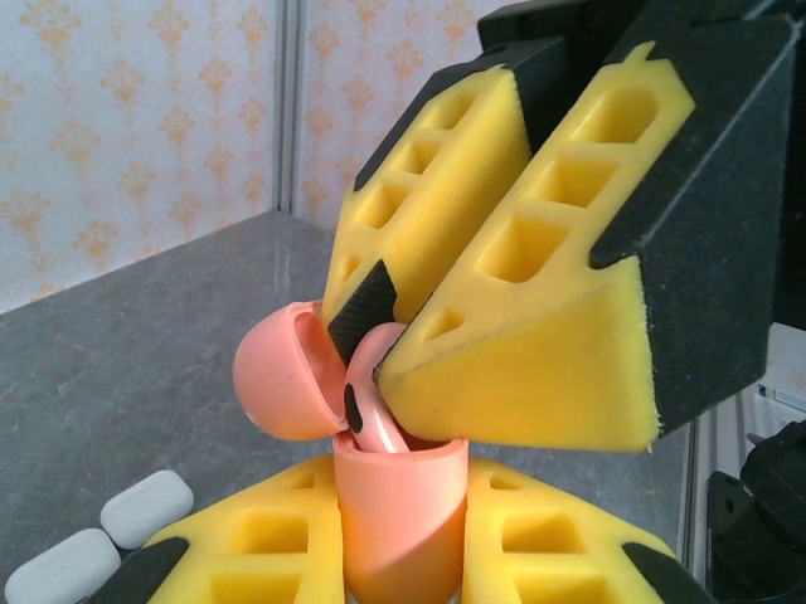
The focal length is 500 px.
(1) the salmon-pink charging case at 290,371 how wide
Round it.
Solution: around 2 cm
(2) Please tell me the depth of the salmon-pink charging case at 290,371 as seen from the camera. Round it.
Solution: around 7 cm
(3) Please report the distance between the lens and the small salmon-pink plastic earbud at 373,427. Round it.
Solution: around 7 cm
